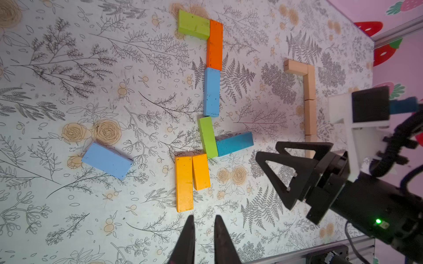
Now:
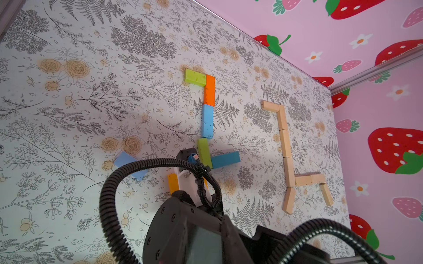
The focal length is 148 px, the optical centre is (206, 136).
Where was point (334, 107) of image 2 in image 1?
[374, 66]
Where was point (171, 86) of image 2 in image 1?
[158, 39]
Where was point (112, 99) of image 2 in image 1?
[67, 65]
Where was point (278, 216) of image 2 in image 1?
hidden
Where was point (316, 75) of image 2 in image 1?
[359, 20]
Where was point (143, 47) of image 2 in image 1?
out of view
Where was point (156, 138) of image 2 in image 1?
[141, 121]
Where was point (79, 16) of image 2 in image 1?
out of view
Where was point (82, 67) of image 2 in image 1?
[7, 9]
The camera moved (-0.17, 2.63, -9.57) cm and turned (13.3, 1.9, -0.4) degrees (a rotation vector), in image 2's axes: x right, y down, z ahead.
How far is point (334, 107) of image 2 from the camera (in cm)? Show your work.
In image 1: (374, 66)
Lens distortion: small
Without the rotation = (374, 66) rotated by (-13.3, -1.9, 0.4) degrees = (352, 107)
Disparity in x = 352 - 334 = 18 px
Pixels from centre = 352 - 206 = 146 px
Depth = (focal length · move right - pixels from centre · move ahead) / disparity = (148 · (-0.17) - 146 · (-9.57)) / 18 = (-25.16 - (-1397.22)) / 18 = 1372.06 / 18 = 76.2 cm
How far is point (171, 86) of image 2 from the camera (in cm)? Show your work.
In image 1: (158, 39)
Lens distortion: small, but non-square pixels can throw off triangulation
Depth by eye ≈ 37.8 cm
